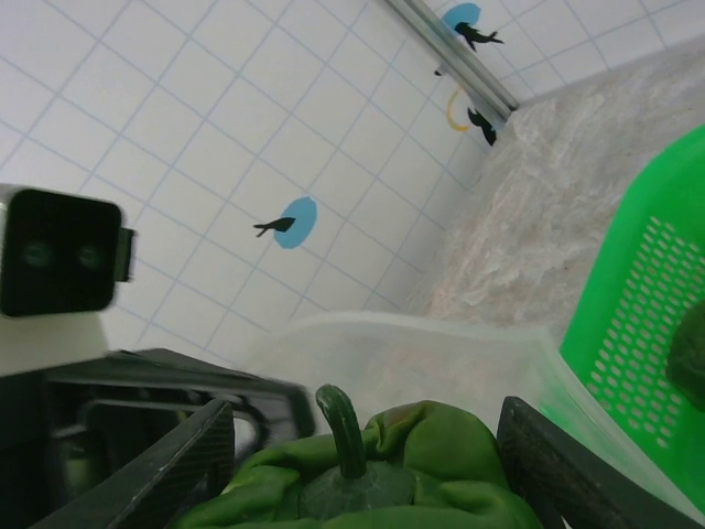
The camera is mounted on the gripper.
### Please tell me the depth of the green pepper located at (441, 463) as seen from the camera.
I'd estimate 8.3cm.

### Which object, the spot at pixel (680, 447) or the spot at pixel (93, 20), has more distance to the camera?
Looks like the spot at pixel (93, 20).

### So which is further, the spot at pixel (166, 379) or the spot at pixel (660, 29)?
The spot at pixel (660, 29) lies farther out.

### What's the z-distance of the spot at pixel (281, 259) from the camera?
About 63.7cm.

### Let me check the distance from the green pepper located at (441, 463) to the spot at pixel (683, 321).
approx 25.1cm

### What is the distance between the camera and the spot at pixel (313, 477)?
About 8.6cm from the camera.

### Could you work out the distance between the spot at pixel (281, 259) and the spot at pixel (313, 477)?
The distance is about 56.3cm.

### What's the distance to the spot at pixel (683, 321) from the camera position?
The spot at pixel (683, 321) sits about 25.7cm away.

